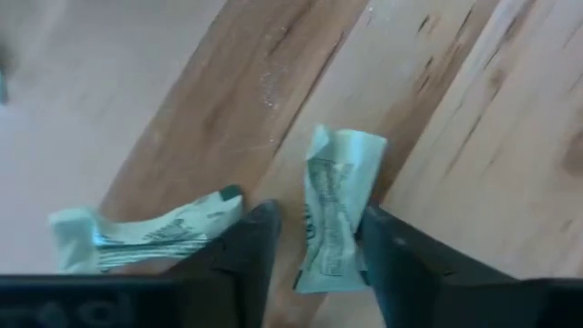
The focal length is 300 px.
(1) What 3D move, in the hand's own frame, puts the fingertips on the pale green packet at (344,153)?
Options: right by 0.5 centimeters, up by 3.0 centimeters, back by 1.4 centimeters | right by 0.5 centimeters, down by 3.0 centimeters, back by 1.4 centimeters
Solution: right by 0.5 centimeters, up by 3.0 centimeters, back by 1.4 centimeters
